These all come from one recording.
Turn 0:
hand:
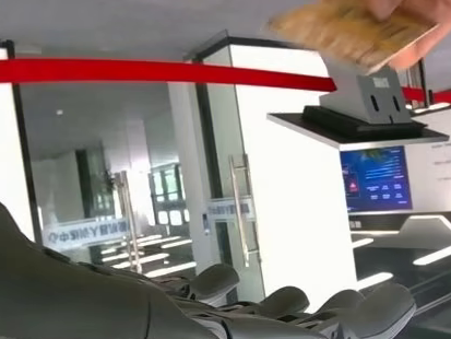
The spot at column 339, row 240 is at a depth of 366 cm.
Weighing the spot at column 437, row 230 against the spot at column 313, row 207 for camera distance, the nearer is the spot at column 313, row 207.
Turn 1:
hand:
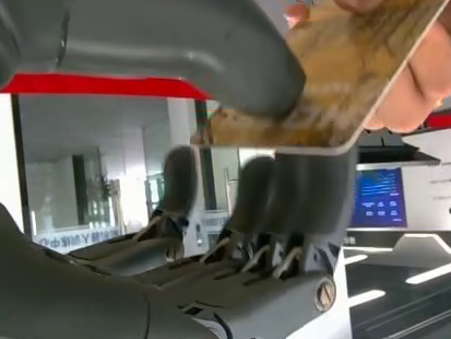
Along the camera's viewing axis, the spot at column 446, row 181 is 661 cm out.
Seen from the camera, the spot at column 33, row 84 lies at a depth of 99 cm.
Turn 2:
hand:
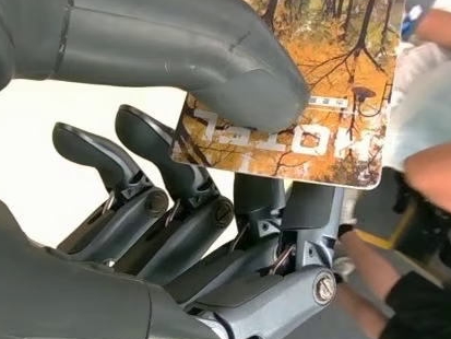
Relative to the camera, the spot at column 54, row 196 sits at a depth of 46 cm.
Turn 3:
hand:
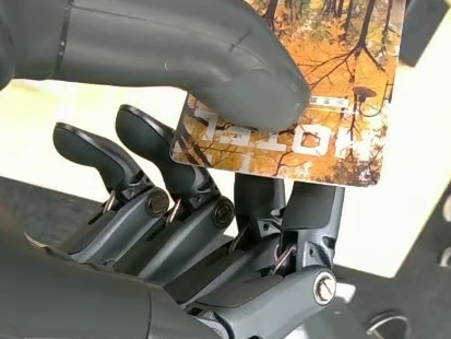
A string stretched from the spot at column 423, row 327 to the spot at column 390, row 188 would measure 186 cm.
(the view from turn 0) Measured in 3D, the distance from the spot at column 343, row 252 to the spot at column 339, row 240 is 10 cm.
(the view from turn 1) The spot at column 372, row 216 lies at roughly 778 cm from the camera.
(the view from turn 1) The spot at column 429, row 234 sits 689 cm from the camera.
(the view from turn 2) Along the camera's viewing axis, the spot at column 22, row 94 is 40 cm out.
